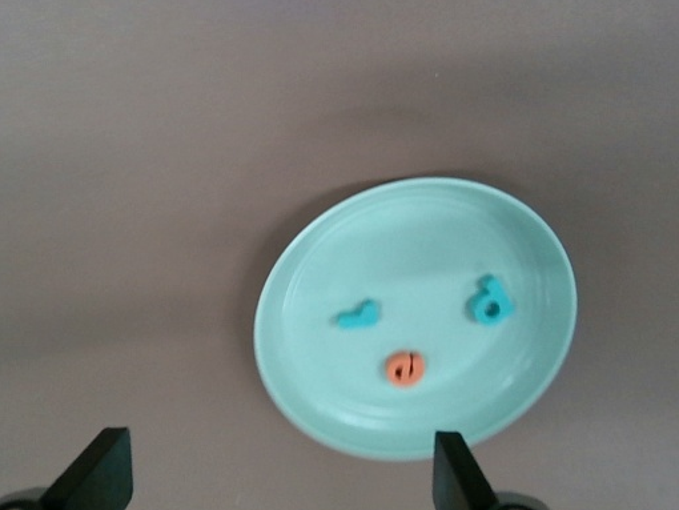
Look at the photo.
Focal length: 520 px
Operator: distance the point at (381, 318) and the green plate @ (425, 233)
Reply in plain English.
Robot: The real-world distance between the point at (381, 318) and the green plate @ (425, 233) is approximately 6.4 cm.
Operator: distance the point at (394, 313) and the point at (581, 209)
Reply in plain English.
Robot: The real-world distance between the point at (394, 313) and the point at (581, 209) is approximately 13.2 cm.
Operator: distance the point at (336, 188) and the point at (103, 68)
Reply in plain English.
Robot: The real-world distance between the point at (336, 188) and the point at (103, 68) is approximately 14.2 cm.
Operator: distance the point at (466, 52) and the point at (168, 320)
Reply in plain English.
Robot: The real-world distance between the point at (466, 52) and the point at (168, 320) is approximately 24.0 cm.
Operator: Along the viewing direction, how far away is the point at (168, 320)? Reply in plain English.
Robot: The photo places the point at (168, 320) at a depth of 32.9 cm.
